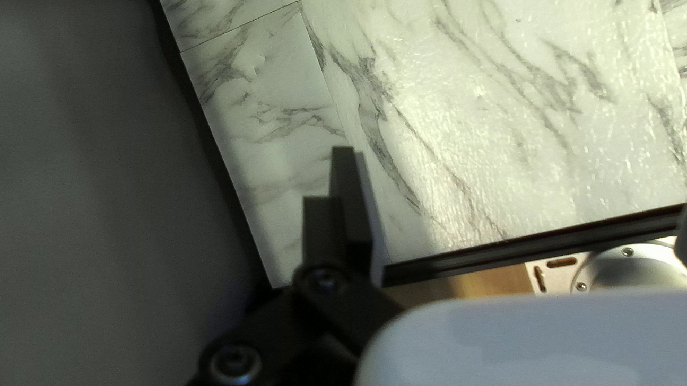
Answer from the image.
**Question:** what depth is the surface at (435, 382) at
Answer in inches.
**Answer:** 2.8 inches

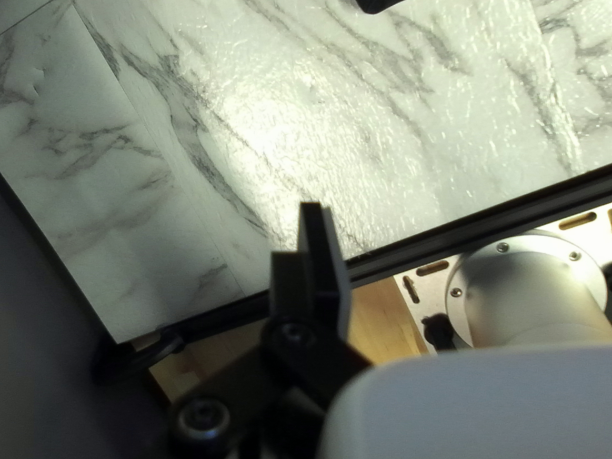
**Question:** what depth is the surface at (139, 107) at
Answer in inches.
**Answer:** 18.7 inches

